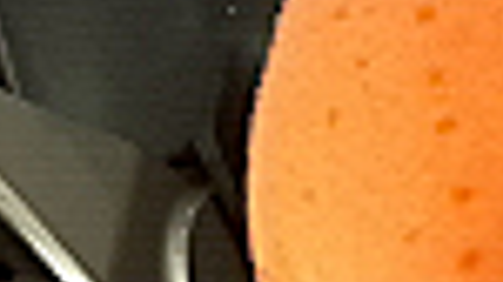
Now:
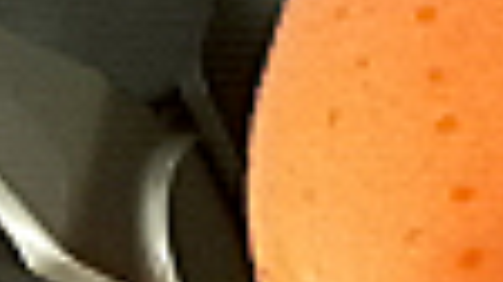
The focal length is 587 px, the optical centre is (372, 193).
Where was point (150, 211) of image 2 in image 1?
[172, 253]
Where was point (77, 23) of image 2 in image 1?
[116, 89]
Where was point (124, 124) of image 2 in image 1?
[151, 185]
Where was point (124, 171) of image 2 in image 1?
[152, 224]
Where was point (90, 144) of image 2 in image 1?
[124, 204]
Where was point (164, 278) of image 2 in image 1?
out of view
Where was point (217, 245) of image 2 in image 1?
[231, 281]
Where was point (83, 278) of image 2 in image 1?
out of view
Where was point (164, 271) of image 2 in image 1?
out of view
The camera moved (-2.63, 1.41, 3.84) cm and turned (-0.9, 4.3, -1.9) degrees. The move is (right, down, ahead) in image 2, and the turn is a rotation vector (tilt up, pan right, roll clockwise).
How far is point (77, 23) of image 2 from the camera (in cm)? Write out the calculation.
In image 1: (116, 89)
Lens distortion: small
Without the rotation = (116, 89) rotated by (0.9, -4.3, 1.9) degrees = (65, 66)
Parallax in y = 66 − 23 = 43 px
Pixels from centre = 66 − 193 = -127 px
Depth = (focal length × move down − pixels from centre × move ahead) / parallax = (587 × 1.41 − (-127) × 3.84) / 43 = (827.67 − (-487.68)) / 43 = 1315.35 / 43 = 30.6 cm
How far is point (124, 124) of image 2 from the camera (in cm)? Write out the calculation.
In image 1: (151, 185)
Lens distortion: small
Without the rotation = (151, 185) rotated by (0.9, -4.3, 1.9) degrees = (100, 167)
Parallax in y = 167 − 124 = 43 px
Pixels from centre = 167 − 193 = -26 px
Depth = (focal length × move down − pixels from centre × move ahead) / parallax = (587 × 1.41 − (-26) × 3.84) / 43 = (827.67 − (-99.84)) / 43 = 927.51 / 43 = 21.6 cm
